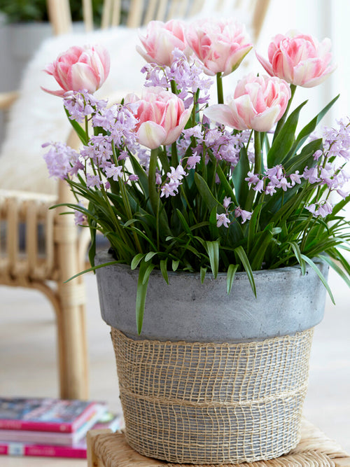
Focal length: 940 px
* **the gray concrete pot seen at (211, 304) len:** 25 centimetres
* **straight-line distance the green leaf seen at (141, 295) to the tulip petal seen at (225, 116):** 21 centimetres
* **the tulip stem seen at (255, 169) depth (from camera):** 102 centimetres
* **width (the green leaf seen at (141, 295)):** 1 centimetre
